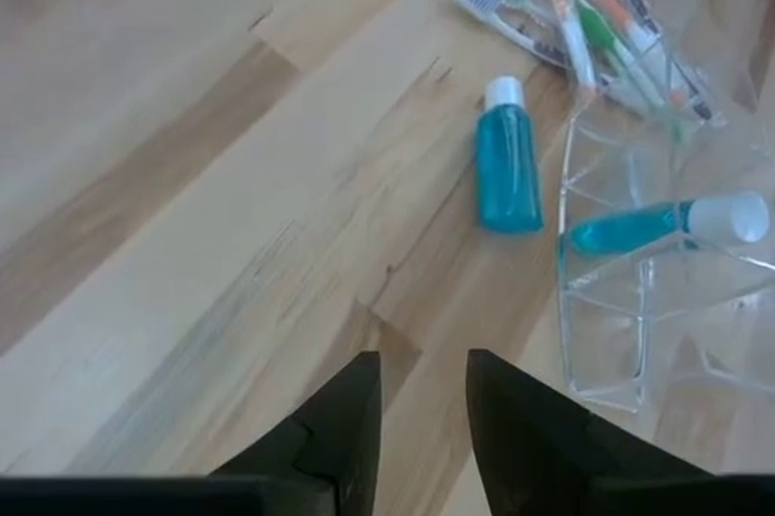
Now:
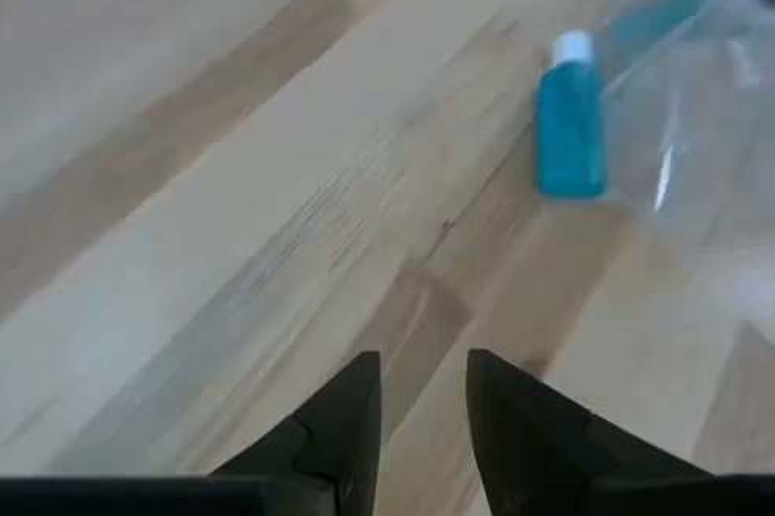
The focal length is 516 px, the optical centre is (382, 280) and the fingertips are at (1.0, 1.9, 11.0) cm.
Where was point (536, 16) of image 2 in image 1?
[469, 63]
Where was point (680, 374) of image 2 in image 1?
[625, 394]
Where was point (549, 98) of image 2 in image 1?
[485, 140]
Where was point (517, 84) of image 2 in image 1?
[455, 128]
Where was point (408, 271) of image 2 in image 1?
[356, 314]
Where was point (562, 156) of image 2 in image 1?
[500, 194]
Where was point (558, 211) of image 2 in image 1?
[499, 247]
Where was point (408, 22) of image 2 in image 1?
[347, 78]
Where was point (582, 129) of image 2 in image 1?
[517, 167]
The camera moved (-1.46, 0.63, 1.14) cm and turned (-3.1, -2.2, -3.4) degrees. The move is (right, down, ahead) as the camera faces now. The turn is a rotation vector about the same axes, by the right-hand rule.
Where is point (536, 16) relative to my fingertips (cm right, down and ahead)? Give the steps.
Same point in image 1: (469, 63)
Lens distortion: small
Without the rotation = (469, 63) rotated by (3.1, 2.2, 3.4) degrees = (506, 34)
Disparity in x = 506 - 536 = -30 px
Pixels from centre = 506 - 382 = 124 px
Depth = (focal length * move right - pixels from centre * move ahead) / disparity = (516 * (-1.46) - 124 * 1.14) / (-30) = (-753.36 - 141.36) / (-30) = -894.72 / (-30) = 29.8 cm
Right of the camera: about 9.0 cm
Down from the camera: about -15.4 cm
Offset = (right, down, depth) - fingertips = (9.0, -15.4, 29.8) - (1.0, 1.9, 11.0) = (8.0, -17.3, 18.8) cm
Would closing now pinch that exact spot? no
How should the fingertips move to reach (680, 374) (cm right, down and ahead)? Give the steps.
Same point in image 1: (625, 394)
Lens distortion: small
Without the rotation = (625, 394) rotated by (3.1, 2.2, 3.4) degrees = (640, 382)
Disparity in x = 640 - 680 = -40 px
Pixels from centre = 640 - 382 = 258 px
Depth = (focal length * move right - pixels from centre * move ahead) / disparity = (516 * (-1.46) - 258 * 1.14) / (-40) = (-753.36 - 294.12) / (-40) = -1047.48 / (-40) = 26.2 cm
Right of the camera: about 15.3 cm
Down from the camera: about 4.8 cm
Offset = (right, down, depth) - fingertips = (15.3, 4.8, 26.2) - (1.0, 1.9, 11.0) = (14.3, 2.9, 15.2) cm
Would closing now pinch that exact spot? no
